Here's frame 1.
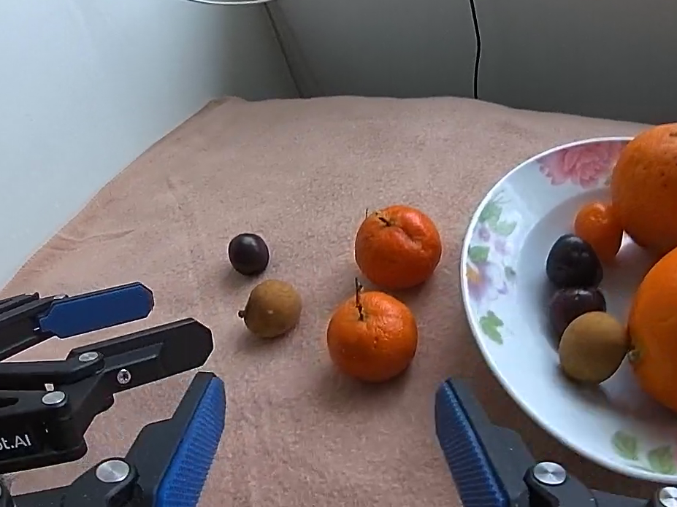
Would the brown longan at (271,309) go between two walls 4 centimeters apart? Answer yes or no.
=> yes
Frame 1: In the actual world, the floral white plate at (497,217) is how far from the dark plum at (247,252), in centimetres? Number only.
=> 13.7
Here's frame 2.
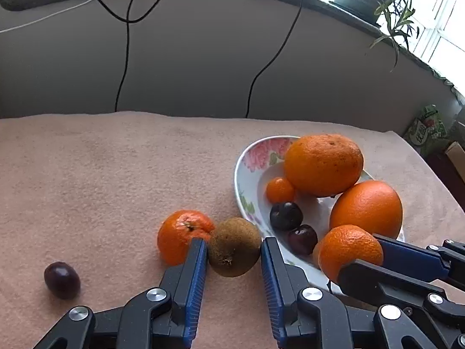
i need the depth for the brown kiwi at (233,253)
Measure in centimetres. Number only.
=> 11.6
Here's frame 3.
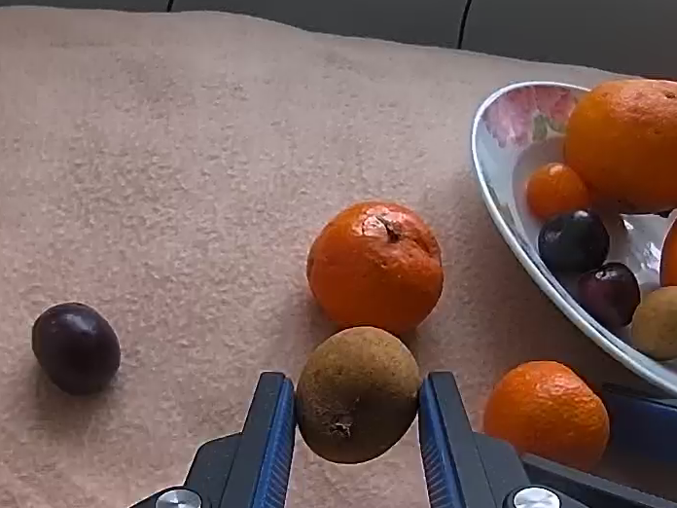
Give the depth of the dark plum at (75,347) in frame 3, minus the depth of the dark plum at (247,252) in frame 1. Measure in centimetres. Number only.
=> -11.7
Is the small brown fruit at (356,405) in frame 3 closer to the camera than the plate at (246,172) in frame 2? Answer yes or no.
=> yes
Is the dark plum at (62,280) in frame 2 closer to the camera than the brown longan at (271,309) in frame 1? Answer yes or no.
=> yes
